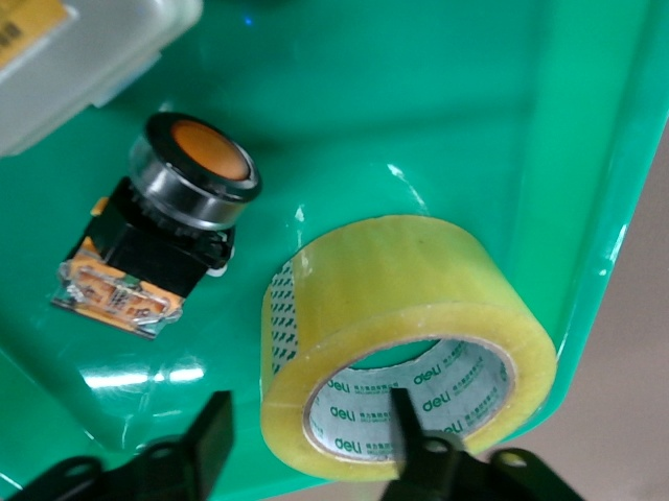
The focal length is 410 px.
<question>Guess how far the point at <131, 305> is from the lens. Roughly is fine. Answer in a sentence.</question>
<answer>It's 13 centimetres away.</answer>
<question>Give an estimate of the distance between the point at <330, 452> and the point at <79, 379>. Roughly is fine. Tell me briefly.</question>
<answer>Around 12 centimetres.</answer>
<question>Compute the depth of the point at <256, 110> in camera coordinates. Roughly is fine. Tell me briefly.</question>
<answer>Roughly 12 centimetres.</answer>
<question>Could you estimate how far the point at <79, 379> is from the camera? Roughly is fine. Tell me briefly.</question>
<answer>18 centimetres or so.</answer>
